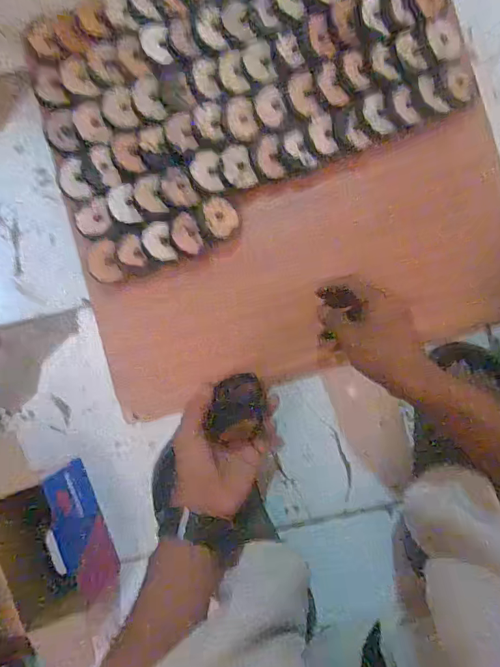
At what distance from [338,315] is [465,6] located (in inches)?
15.74

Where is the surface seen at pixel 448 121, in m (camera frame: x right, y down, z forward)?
(0.218, -0.233, 0.480)

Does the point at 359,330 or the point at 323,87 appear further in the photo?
the point at 323,87

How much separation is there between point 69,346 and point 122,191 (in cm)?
19.5

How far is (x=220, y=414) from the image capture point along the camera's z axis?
1.383 feet

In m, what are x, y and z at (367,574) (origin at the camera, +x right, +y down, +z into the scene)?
(0.131, 0.268, 0.487)

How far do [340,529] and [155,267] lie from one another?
1.206ft

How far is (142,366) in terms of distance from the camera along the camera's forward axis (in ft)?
1.689

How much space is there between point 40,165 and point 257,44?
287mm

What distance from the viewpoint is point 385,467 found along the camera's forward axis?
50.3cm

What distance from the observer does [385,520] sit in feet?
1.627

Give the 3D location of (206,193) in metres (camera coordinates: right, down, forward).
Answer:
(-0.049, -0.157, 0.489)

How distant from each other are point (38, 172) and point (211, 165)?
8.35 inches

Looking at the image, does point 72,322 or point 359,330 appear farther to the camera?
point 72,322

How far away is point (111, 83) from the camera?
19.37 inches

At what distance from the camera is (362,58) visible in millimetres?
480

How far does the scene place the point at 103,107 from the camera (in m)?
0.492

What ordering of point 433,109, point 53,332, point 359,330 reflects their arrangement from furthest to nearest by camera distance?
point 53,332
point 433,109
point 359,330

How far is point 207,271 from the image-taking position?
0.496m

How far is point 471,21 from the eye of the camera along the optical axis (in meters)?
0.504

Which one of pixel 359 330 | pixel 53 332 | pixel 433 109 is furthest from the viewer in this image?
pixel 53 332

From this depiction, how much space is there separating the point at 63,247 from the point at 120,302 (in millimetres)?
101
